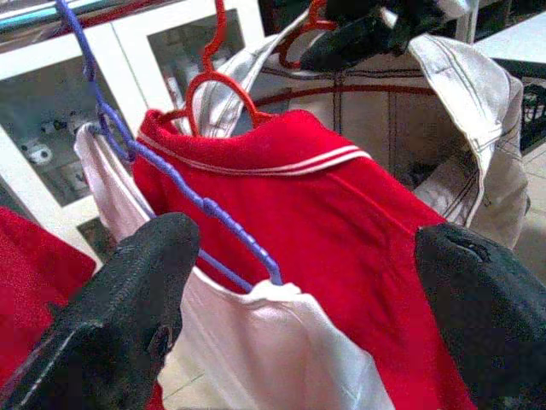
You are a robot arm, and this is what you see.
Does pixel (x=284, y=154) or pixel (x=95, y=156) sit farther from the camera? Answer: Pixel (x=95, y=156).
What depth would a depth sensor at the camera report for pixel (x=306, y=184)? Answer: Approx. 22.8 cm.
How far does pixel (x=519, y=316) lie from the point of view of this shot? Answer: Approx. 6.1 cm.
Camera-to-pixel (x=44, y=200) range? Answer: Approx. 84.9 cm.
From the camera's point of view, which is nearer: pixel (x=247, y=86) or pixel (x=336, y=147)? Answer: Pixel (x=336, y=147).
